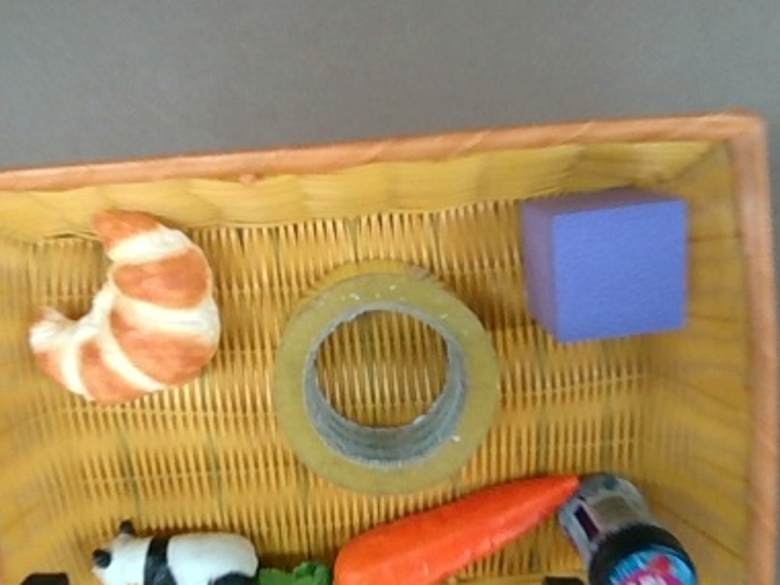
The straight-line distance between the tape located at (356, 456) and the croissant located at (150, 329) is 0.119 m.
The physical width of the tape located at (356, 456) comes out to 0.109 m.
